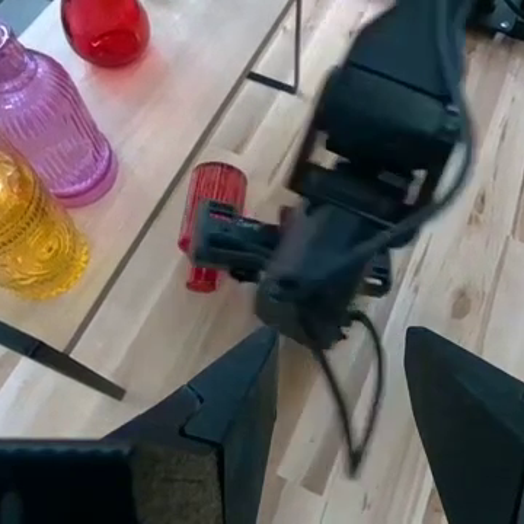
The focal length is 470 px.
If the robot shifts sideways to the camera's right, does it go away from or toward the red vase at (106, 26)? away from
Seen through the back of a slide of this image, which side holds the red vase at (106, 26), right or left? right
